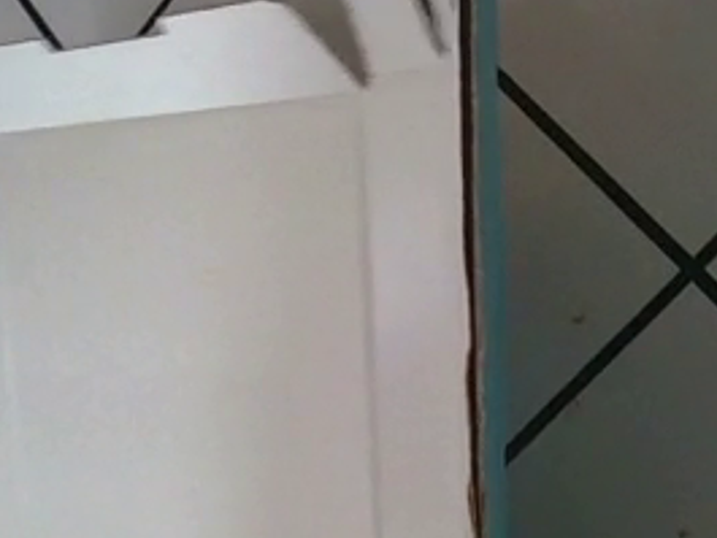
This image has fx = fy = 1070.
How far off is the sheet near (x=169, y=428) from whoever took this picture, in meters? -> 0.285 meters
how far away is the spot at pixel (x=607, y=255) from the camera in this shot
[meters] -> 0.259 meters
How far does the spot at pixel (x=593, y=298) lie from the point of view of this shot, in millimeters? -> 259 millimeters
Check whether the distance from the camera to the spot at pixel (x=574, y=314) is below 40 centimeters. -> yes
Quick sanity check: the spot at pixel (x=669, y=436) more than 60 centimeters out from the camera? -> no
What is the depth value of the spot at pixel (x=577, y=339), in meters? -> 0.259 meters
